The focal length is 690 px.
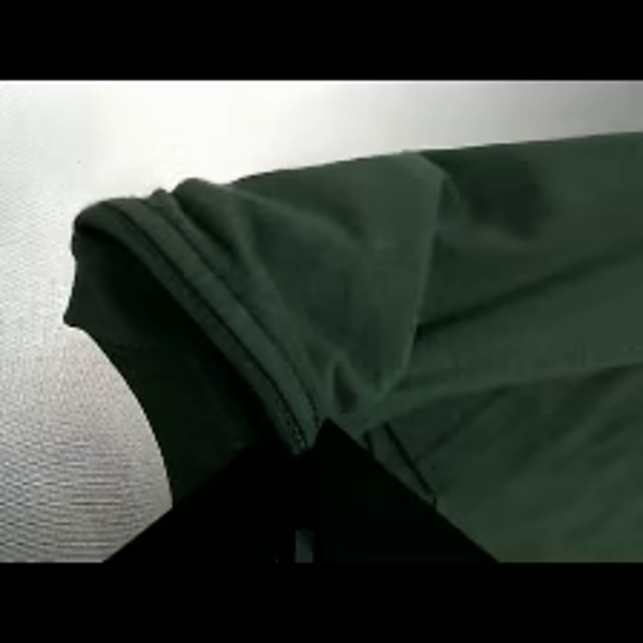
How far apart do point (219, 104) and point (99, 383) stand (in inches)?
3.42

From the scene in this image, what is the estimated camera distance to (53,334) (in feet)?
0.64

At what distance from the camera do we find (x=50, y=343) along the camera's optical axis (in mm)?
195

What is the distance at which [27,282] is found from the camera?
0.621ft

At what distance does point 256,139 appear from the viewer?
19.8 centimetres

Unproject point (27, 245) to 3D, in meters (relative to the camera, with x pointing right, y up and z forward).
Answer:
(-0.074, 0.024, 0.187)

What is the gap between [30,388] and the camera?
19.6cm

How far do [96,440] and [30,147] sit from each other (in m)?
0.09

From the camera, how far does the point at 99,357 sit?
7.85 inches

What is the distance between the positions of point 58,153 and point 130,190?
0.82 inches

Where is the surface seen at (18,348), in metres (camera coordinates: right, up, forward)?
(-0.079, -0.005, 0.193)

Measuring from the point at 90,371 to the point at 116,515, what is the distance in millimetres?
47

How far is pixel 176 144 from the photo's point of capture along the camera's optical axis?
19.2cm

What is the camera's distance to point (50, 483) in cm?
20.4

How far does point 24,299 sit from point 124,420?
4.5 centimetres

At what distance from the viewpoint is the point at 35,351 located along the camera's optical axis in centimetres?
19.4

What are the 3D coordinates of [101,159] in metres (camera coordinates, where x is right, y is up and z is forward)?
(-0.054, 0.047, 0.187)
